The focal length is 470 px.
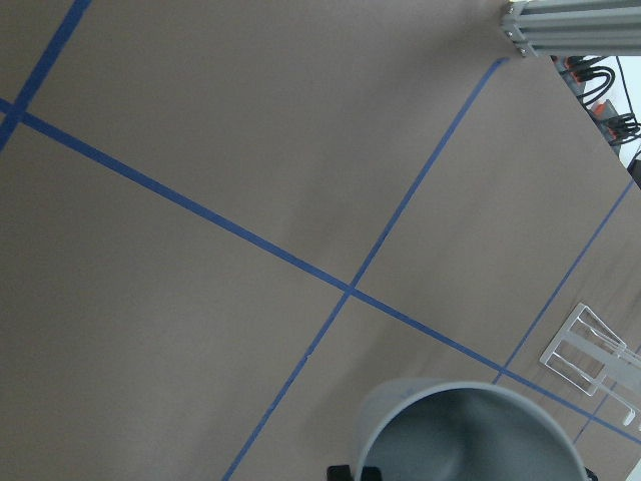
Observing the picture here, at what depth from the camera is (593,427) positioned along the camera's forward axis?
3.476 feet

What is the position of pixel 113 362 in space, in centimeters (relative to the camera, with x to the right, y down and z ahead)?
(-21.8, 12.5, 48.8)

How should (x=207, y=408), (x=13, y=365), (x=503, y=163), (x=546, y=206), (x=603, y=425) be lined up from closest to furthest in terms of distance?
(x=13, y=365), (x=207, y=408), (x=503, y=163), (x=546, y=206), (x=603, y=425)

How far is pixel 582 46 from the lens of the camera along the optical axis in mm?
507

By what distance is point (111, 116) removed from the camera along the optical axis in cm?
41.2

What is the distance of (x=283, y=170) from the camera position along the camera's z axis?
0.503 meters

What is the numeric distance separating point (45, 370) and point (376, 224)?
0.393 metres

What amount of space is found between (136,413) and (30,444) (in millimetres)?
104

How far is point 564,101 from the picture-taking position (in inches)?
25.94

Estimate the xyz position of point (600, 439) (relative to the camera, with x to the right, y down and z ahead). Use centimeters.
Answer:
(66.1, 46.4, 109.6)

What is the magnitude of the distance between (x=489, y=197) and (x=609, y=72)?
303 millimetres

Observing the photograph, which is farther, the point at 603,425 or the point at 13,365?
the point at 603,425

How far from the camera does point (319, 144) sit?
1.680 feet

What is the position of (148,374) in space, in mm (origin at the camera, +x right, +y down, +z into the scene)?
(-189, 144, 511)

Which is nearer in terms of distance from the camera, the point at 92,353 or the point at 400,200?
the point at 92,353

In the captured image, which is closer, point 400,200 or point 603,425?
point 400,200

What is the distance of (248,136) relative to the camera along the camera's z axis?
0.473m

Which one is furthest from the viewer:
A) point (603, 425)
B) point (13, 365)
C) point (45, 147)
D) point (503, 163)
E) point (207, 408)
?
point (603, 425)

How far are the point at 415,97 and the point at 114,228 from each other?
0.360 metres

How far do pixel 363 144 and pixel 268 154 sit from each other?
0.378 feet

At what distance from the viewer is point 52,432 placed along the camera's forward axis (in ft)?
1.588

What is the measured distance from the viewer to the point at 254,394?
0.587 m

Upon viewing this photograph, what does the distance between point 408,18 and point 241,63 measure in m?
0.196
